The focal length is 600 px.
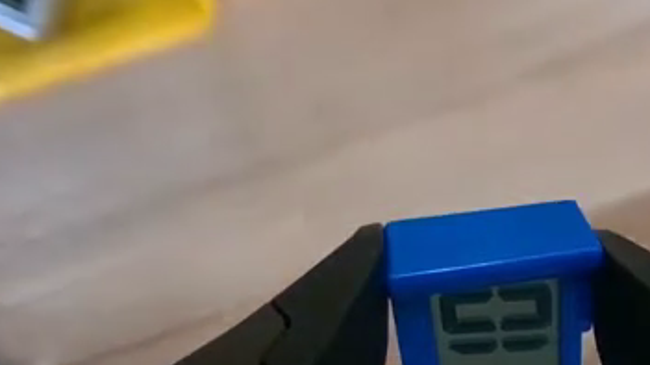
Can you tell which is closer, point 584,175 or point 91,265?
point 584,175

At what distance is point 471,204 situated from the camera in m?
0.251

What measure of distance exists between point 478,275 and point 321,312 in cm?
2.7

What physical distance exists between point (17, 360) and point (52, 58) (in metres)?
0.171

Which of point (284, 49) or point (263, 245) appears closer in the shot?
point (284, 49)

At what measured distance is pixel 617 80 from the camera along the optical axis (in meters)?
0.223

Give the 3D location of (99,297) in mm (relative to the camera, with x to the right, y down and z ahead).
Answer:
(-98, 51, 289)

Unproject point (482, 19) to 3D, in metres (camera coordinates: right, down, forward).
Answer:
(0.060, -0.062, 0.221)

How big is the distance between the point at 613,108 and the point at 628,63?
1.9 centimetres

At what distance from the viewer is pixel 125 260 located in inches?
11.02

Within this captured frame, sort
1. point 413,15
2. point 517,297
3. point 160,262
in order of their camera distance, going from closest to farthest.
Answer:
point 517,297, point 413,15, point 160,262

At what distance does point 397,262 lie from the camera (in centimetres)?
9.2

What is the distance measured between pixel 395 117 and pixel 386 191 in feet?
0.108

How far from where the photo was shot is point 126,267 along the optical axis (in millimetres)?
281

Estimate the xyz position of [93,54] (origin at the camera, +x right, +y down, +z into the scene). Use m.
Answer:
(-0.069, -0.039, 0.195)

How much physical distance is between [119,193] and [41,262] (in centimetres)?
5.0

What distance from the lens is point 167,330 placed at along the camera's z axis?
29.2cm

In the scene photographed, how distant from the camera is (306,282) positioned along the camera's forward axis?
8.3cm

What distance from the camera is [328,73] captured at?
23.6 cm

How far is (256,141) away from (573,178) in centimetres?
13.3

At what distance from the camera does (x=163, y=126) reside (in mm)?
253

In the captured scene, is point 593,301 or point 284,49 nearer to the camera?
point 593,301

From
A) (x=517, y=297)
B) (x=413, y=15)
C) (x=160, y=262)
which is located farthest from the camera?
(x=160, y=262)
